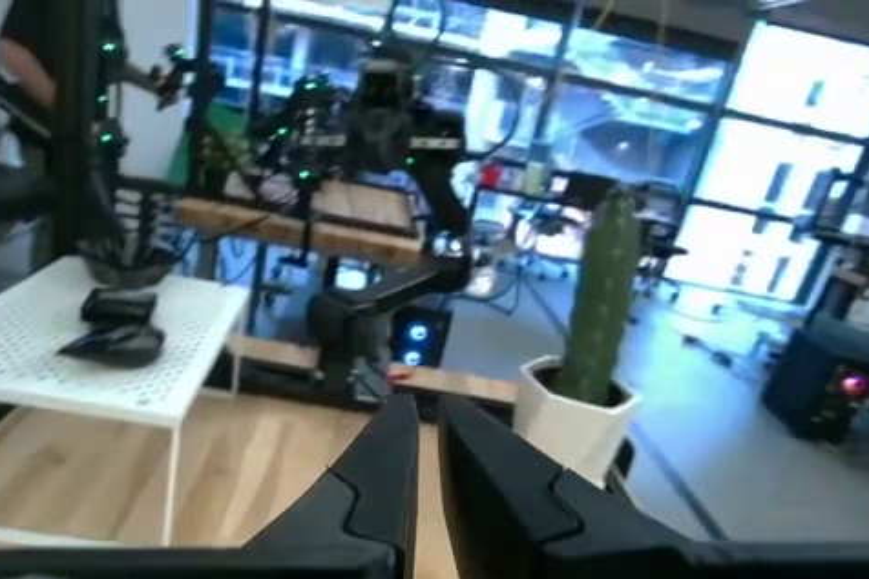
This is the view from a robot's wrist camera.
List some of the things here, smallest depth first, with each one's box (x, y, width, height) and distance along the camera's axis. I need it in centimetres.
- black plastic object: [58, 325, 106, 44]; 50.7 cm
- black plastic object: [80, 289, 77, 36]; 56.4 cm
- black plastic object: [79, 241, 100, 49]; 64.3 cm
- green cactus: [551, 188, 90, 217]; 65.7 cm
- white plant pot: [513, 356, 128, 130]; 67.8 cm
- computer monitor: [560, 172, 59, 40]; 437.7 cm
- black office chair: [635, 183, 53, 120]; 482.7 cm

